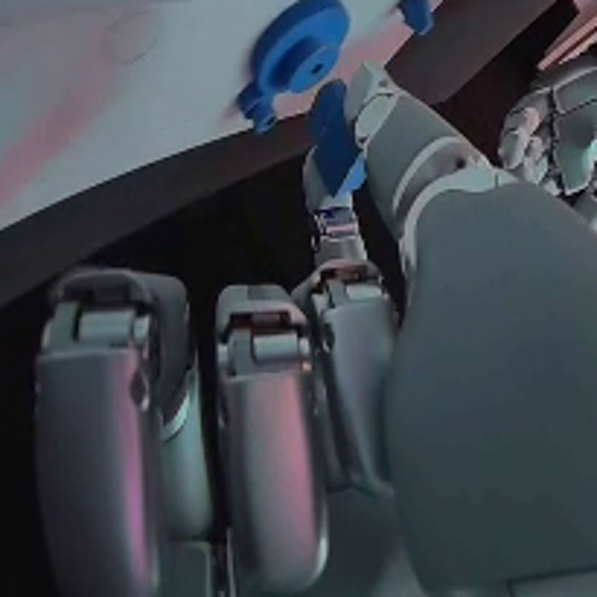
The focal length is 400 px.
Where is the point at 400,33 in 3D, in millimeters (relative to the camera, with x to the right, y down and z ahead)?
(78, -180, 293)

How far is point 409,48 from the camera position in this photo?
34.5 centimetres

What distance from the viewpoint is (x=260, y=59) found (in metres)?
0.199

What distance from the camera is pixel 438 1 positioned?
0.895 ft

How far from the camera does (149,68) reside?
0.163m

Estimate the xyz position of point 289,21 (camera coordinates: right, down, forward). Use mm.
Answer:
(-10, -112, 184)

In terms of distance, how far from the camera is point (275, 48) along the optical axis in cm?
19.1

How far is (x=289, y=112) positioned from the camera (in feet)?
1.015

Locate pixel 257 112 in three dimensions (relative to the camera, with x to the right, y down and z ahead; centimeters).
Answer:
(-2.8, -9.0, 23.4)

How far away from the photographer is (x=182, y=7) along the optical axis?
0.142m

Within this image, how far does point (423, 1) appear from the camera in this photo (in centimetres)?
23.0

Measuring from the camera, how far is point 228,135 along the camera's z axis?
0.902 feet
